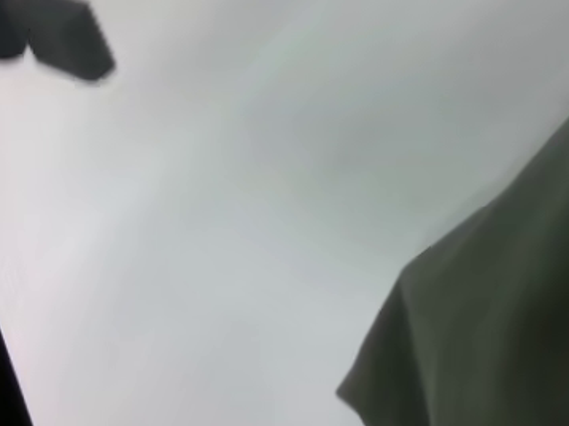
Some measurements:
In this picture, how far from the camera is the spot at (x=216, y=194)? Round it.
Answer: 0.43 m
Tell me the distance between the camera and the spot at (x=387, y=253). Round it.
Answer: 0.36 m
Not the pixel distance, the real one: how far is the spot at (x=387, y=253) from the spot at (x=216, y=194)? Round it.
Answer: 0.10 m
